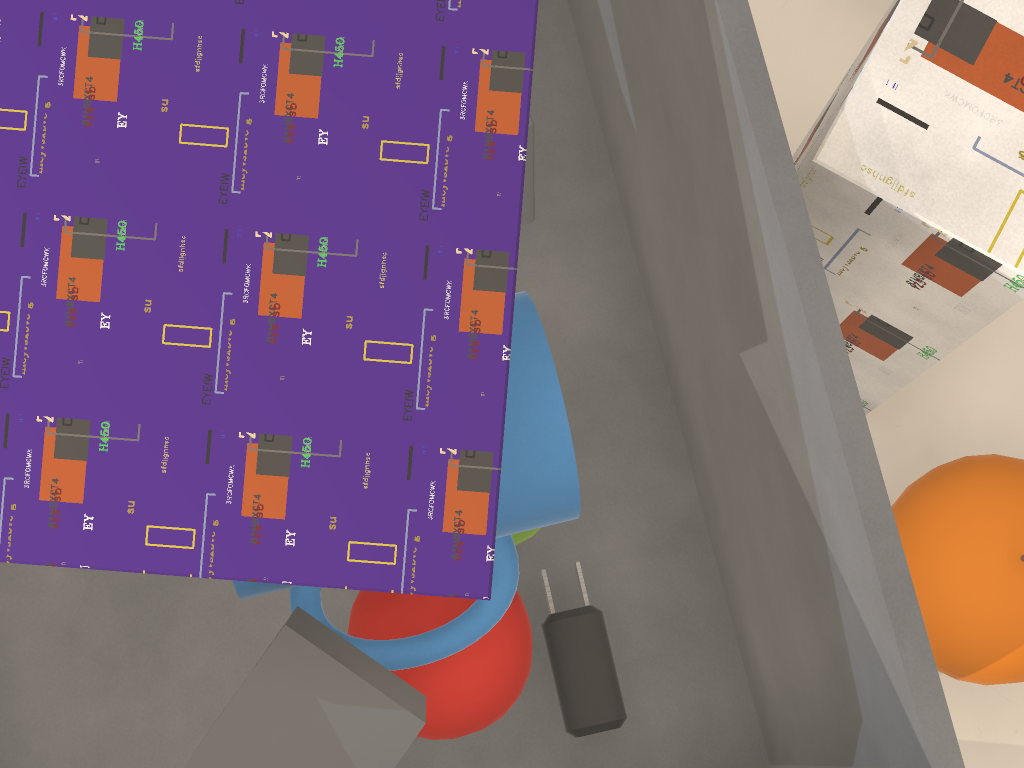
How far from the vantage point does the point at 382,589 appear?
49.6cm

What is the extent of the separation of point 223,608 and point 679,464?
0.578ft

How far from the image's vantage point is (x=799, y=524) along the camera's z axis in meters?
0.562

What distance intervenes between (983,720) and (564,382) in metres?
0.199

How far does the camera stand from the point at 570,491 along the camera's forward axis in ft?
1.896

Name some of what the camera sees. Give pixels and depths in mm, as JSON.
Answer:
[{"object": "charger", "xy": [582, 666], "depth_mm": 676}]

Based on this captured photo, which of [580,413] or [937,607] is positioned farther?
[580,413]

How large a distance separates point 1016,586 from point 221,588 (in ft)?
0.919

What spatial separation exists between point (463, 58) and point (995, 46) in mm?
149

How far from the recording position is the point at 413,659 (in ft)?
1.993

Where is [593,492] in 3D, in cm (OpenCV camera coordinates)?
(3.0, 4.0, 70.9)

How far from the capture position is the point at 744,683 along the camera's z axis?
0.699m

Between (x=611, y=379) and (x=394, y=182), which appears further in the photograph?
(x=611, y=379)

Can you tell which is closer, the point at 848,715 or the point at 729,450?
the point at 848,715

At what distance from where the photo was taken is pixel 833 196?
0.535 meters

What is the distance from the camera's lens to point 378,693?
0.551m

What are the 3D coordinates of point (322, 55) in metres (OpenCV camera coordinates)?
(-0.049, -0.086, 0.498)

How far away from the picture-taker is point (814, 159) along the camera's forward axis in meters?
0.519
